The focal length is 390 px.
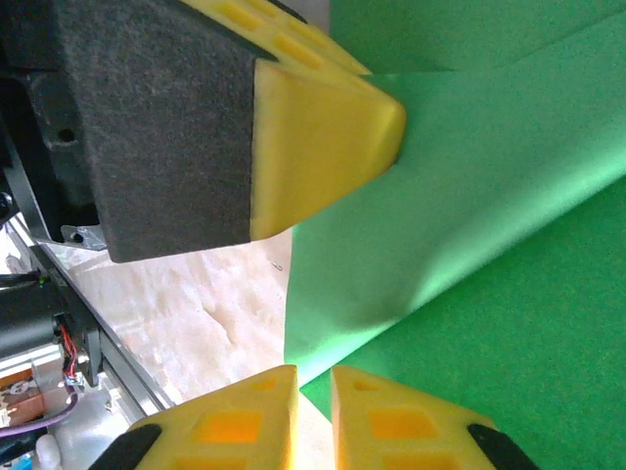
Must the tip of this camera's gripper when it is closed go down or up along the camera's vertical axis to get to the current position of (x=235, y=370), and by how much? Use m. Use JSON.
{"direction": "down", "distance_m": 0.024}

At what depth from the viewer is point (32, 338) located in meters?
0.354

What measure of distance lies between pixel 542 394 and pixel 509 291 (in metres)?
0.023

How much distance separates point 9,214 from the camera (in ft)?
0.298

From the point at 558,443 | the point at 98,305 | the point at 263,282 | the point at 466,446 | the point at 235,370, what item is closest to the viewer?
the point at 466,446

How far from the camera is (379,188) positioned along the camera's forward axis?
0.100 metres

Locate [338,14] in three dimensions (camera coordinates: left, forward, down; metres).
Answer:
(-0.007, 0.099, -0.058)

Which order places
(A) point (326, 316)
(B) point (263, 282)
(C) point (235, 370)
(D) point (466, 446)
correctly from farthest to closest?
(C) point (235, 370) > (B) point (263, 282) > (A) point (326, 316) > (D) point (466, 446)

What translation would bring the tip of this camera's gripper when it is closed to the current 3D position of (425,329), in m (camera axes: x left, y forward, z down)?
(-0.029, 0.007, -0.012)

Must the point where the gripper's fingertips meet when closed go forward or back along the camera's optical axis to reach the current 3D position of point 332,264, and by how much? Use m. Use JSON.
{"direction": "forward", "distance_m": 0.024}

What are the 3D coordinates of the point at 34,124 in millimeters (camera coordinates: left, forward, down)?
(57, 78, -23)

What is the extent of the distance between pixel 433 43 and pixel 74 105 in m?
0.072

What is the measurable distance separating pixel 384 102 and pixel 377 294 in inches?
2.04

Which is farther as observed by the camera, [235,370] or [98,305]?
[98,305]

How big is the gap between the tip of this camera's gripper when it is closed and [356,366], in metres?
0.030

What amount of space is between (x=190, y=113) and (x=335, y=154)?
29 millimetres

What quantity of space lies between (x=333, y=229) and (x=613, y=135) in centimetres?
6.9

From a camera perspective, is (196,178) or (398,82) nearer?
(196,178)

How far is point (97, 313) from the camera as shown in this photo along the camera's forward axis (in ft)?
1.057

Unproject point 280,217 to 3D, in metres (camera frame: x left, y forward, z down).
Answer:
(0.007, 0.077, -0.004)

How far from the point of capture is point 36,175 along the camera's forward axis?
81 mm

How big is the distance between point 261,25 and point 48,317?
395mm

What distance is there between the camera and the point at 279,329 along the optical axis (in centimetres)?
14.3

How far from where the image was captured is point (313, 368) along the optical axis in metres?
0.131

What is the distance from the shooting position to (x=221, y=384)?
184mm

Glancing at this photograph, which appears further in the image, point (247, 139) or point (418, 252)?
point (418, 252)

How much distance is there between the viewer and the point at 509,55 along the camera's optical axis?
0.242 ft
